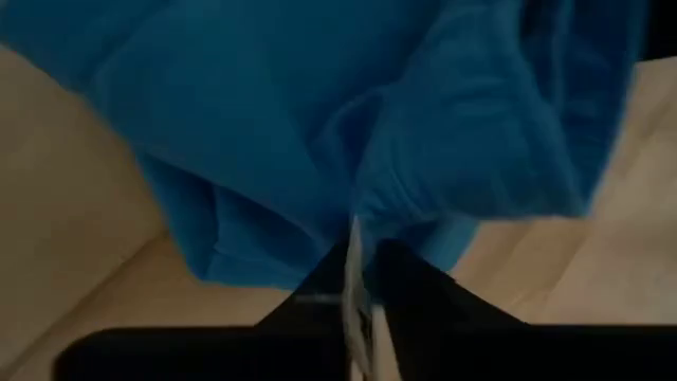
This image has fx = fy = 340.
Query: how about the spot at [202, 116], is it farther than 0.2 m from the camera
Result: Nope
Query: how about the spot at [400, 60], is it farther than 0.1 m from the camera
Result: Yep
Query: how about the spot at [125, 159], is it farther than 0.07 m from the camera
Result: Yep
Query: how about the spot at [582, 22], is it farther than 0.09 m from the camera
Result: Yep
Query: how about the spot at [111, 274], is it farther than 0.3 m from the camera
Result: Nope
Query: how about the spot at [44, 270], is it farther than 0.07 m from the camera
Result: Yep
